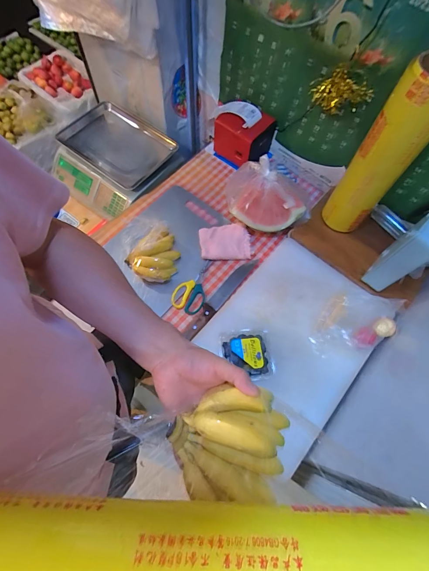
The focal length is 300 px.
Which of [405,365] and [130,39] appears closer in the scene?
[405,365]

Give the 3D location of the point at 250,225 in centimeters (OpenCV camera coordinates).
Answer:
(9.3, -15.3, 76.7)

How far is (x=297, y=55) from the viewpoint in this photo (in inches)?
25.28

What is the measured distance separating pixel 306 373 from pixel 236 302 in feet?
0.699

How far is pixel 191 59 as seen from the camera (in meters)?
0.861

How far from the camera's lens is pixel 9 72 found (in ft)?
5.733

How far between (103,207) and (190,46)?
0.529 metres

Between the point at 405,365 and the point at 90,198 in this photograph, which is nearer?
the point at 405,365

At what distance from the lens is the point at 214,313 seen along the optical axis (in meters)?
0.684

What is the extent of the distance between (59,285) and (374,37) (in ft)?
2.175

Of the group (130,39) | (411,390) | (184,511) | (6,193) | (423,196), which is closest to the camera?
(184,511)

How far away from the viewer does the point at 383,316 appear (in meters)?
0.628

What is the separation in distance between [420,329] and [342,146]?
0.460 metres

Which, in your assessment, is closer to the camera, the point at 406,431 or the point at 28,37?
the point at 406,431

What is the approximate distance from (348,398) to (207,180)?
660 millimetres

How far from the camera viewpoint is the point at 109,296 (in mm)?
382

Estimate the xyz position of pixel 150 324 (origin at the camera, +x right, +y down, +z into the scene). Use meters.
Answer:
(-0.082, 0.050, 0.383)

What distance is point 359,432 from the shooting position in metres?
0.572

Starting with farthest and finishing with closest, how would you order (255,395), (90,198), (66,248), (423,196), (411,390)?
(90,198)
(423,196)
(411,390)
(66,248)
(255,395)

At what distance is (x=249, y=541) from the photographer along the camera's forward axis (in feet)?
0.609

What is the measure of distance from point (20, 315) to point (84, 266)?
122 millimetres

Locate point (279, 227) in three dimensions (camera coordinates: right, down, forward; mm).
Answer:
(161, -144, 743)

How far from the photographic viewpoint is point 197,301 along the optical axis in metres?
0.706
